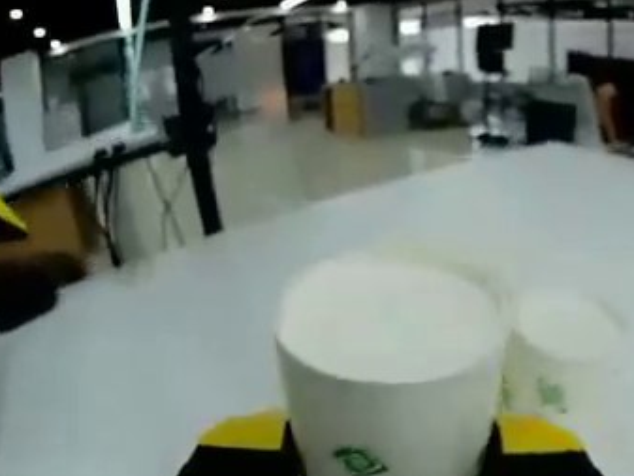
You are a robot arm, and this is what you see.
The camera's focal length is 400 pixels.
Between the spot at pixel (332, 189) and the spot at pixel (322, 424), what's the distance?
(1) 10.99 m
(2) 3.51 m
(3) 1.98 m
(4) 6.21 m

2

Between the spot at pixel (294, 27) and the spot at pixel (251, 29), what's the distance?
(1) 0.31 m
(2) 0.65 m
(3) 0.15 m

2

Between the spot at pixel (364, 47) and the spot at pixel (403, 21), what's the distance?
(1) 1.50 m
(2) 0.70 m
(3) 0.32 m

2

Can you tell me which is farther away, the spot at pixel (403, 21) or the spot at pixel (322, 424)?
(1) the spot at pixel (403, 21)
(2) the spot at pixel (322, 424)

1

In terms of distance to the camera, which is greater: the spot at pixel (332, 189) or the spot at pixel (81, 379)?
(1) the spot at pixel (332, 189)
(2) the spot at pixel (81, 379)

1

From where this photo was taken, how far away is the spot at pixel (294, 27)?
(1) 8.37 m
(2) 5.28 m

2

